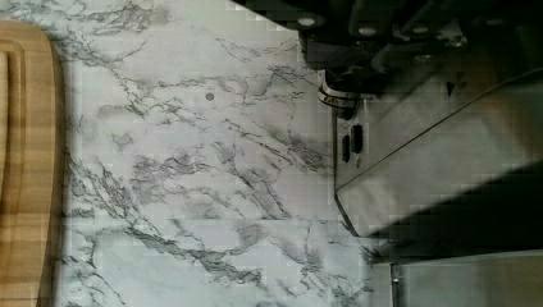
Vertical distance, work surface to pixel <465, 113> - 14.4 centimeters
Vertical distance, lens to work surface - 25.3 centimeters
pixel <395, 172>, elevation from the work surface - 9.5 centimeters
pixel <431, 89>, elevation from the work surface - 13.1 centimeters
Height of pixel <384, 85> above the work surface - 9.6 centimeters
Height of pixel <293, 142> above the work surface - 0.0 centimeters
